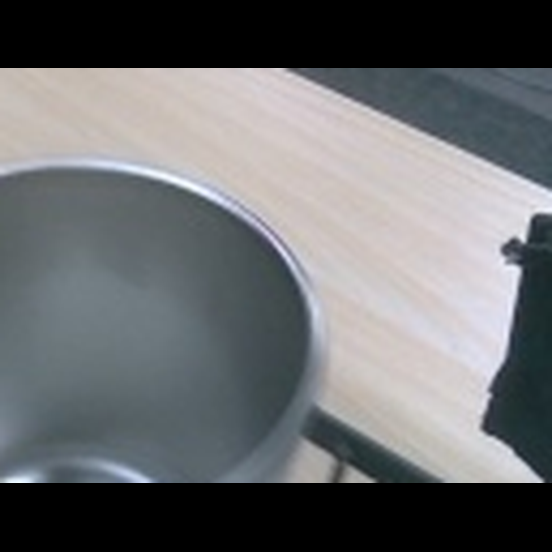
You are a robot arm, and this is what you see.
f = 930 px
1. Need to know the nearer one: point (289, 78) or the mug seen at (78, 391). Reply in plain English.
The mug seen at (78, 391), it seems.
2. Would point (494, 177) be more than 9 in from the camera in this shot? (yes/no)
yes
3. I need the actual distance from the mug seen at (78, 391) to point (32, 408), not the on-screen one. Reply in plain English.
They're about 0.5 in apart.
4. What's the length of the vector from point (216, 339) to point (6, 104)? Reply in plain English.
approx 11.4 in
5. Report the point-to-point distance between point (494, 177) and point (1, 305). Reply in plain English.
It comes to 12.0 in.
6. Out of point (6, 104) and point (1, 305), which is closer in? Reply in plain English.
Point (1, 305), by the look of it.
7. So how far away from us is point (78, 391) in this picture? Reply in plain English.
Estimated at 8.8 in.
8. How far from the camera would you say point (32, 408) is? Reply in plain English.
It's about 8.8 in away.
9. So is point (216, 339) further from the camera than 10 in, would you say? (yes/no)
no
